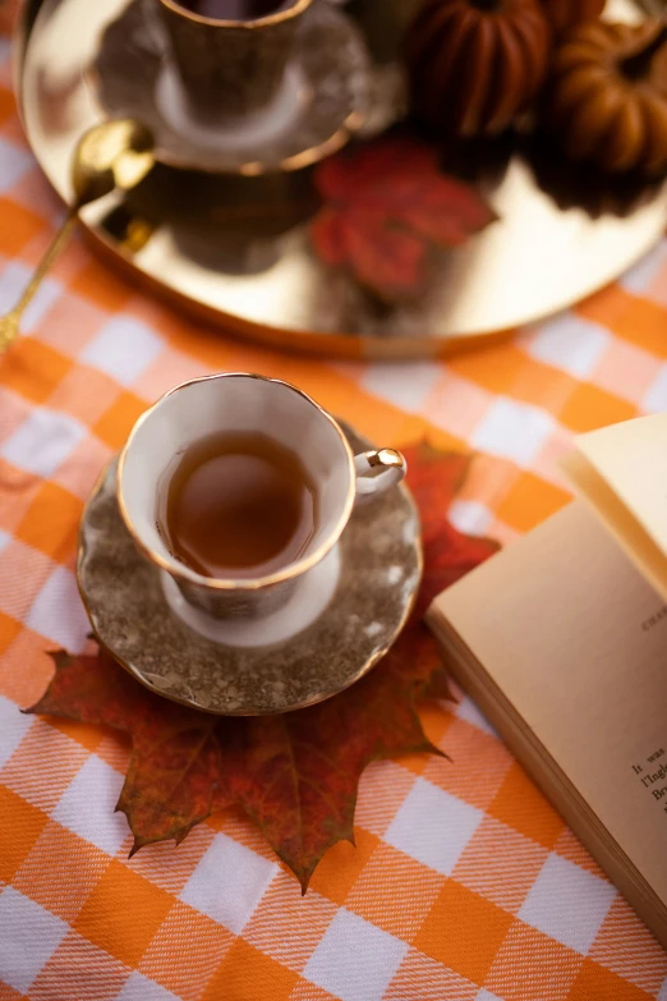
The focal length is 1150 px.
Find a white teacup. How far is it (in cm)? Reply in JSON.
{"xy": [289, 431], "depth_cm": 43.9}
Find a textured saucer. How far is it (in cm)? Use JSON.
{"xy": [265, 669], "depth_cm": 43.6}
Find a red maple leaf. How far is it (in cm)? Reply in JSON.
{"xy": [290, 744], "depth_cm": 44.5}
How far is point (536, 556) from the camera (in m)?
0.461
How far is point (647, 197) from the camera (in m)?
0.556
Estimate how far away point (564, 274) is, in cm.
53.2
